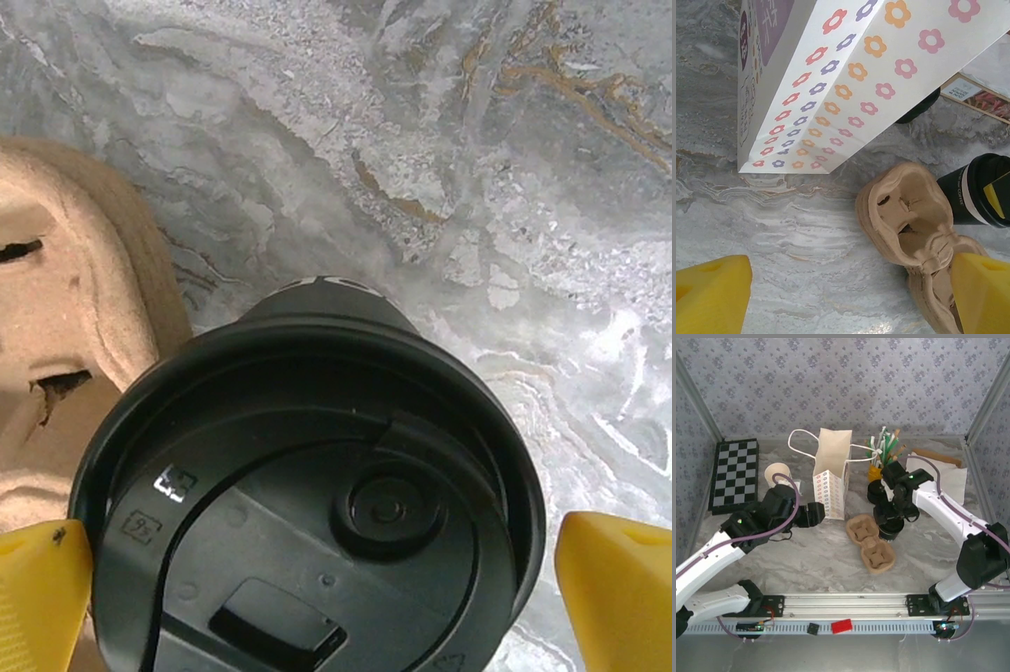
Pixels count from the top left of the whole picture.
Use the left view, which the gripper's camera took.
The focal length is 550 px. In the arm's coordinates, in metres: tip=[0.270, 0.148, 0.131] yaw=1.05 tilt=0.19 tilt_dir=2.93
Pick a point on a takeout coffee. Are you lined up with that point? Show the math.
Takeout coffee: pixel (316, 512)
Spot straight below the gripper: (324, 544)
Error right in the image ≈ -0.002 m
Error up in the image ≈ 0.011 m
Image right, in the arm's axes = (cos(yaw), sin(yaw)) = (cos(1.05), sin(1.05)) = (0.498, 0.867)
Image up, in the arm's axes = (-sin(yaw), cos(yaw)) = (-0.867, 0.498)
Move = error right * image right + error up * image up = -0.002 * (0.498, 0.867) + 0.011 * (-0.867, 0.498) = (-0.011, 0.004) m
Target = tip + move = (0.270, 0.148) + (-0.011, 0.004) = (0.259, 0.152) m
Distance to move = sqrt((-0.011)^2 + 0.004^2) = 0.012 m
Lined up (within 0.02 m)? 0.012 < 0.02, so yes
